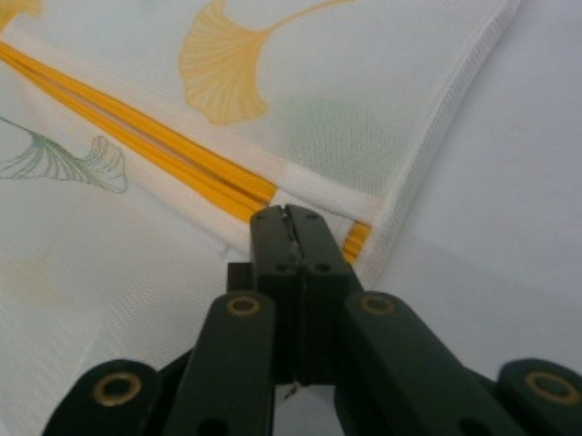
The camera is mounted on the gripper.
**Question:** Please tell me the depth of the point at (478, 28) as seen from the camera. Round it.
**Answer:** ~12 cm

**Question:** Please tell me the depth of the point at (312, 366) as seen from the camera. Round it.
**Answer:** ~8 cm

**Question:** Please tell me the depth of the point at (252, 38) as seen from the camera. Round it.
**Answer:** ~15 cm

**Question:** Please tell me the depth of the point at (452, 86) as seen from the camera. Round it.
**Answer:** ~12 cm

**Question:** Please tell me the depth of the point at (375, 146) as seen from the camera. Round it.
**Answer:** ~12 cm

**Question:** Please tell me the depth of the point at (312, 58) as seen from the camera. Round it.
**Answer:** ~14 cm

